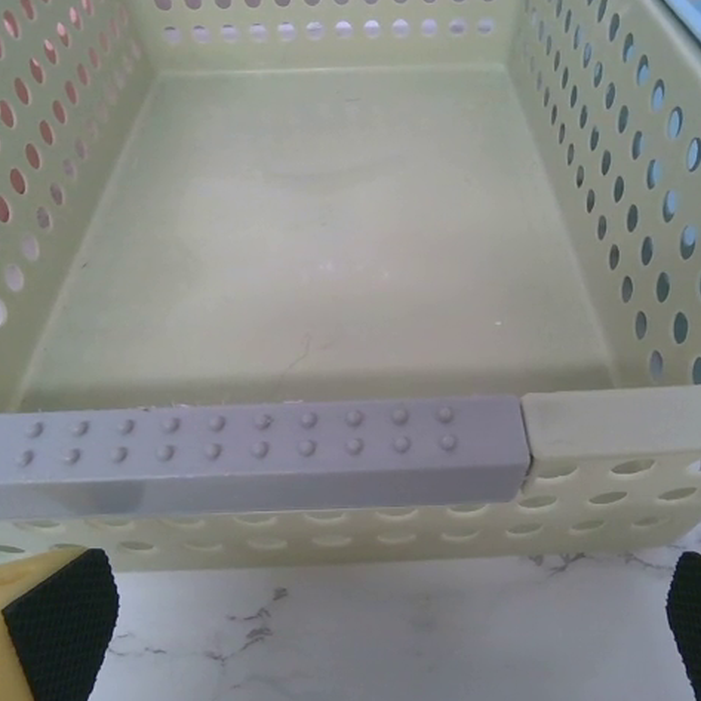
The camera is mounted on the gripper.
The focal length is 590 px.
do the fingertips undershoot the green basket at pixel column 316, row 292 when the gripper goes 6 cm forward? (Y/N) Y.
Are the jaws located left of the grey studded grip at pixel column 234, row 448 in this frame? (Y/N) N.
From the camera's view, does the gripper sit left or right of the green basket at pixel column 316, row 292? Right.
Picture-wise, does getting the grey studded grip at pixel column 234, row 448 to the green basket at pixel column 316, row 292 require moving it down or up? Up.
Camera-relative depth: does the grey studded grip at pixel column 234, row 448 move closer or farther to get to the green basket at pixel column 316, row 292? Farther.
